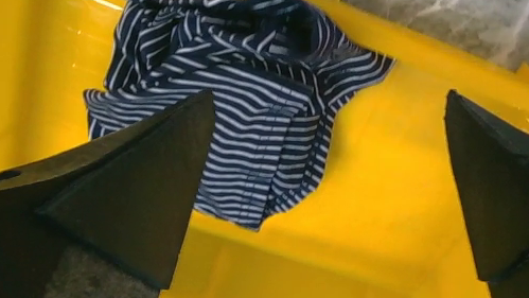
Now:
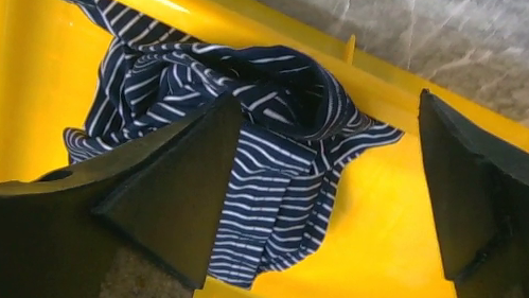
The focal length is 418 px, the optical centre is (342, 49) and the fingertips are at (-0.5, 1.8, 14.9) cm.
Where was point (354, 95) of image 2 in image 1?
[343, 26]
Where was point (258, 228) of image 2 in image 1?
[264, 166]
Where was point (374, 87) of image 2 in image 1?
[361, 21]
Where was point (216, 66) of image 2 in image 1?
[224, 11]
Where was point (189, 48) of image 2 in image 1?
[200, 1]
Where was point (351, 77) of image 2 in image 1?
[339, 12]
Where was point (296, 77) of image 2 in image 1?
[291, 15]
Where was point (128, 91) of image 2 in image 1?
[144, 47]
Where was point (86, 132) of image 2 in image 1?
[106, 86]
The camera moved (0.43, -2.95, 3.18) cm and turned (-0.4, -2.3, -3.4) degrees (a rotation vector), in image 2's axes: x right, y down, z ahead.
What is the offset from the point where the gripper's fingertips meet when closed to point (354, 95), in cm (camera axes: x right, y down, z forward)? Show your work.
Same point in image 1: (343, 26)
Lens distortion: small
Corrected for the turn = (343, 26) rotated by (0.4, 2.3, 3.4) degrees = (361, 24)
Disparity in y = 24 - 95 = -71 px
Pixels from centre = 24 - 49 = -25 px
Depth = (focal length · move down - pixels from centre · move ahead) / disparity = (418 · (-2.95) - (-25) · 3.18) / (-71) = (-1233.1 - (-79.5)) / (-71) = -1153.6 / (-71) = 16.2 cm
Right of the camera = (x - centre x) · depth / focal length = (354 - 342) · 16.2 / 418 = 0.5 cm
Down from the camera = (y - centre y) · depth / focal length = (95 - 49) · 16.2 / 418 = 1.8 cm
Offset = (right, down, depth) - fingertips = (0.5, 1.8, 16.2) - (-0.5, 1.8, 14.9) = (1.0, 0.0, 1.3) cm
Between the fingers? maybe
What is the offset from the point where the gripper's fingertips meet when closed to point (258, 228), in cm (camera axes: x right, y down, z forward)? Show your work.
Same point in image 1: (264, 166)
Lens distortion: small
Corrected for the turn = (264, 166) rotated by (0.4, 2.3, 3.4) degrees = (275, 158)
Disparity in y = 158 - 228 = -70 px
Pixels from centre = 158 - 49 = 109 px
Depth = (focal length · move down - pixels from centre · move ahead) / disparity = (418 · (-2.95) - 109 · 3.18) / (-70) = (-1233.1 - 346.62) / (-70) = -1579.72 / (-70) = 22.6 cm
Right of the camera = (x - centre x) · depth / focal length = (258 - 342) · 22.6 / 418 = -4.5 cm
Down from the camera = (y - centre y) · depth / focal length = (228 - 49) · 22.6 / 418 = 9.7 cm
Offset = (right, down, depth) - fingertips = (-4.5, 9.7, 22.6) - (-0.5, 1.8, 14.9) = (-4.0, 7.9, 7.7) cm
Between the fingers? no
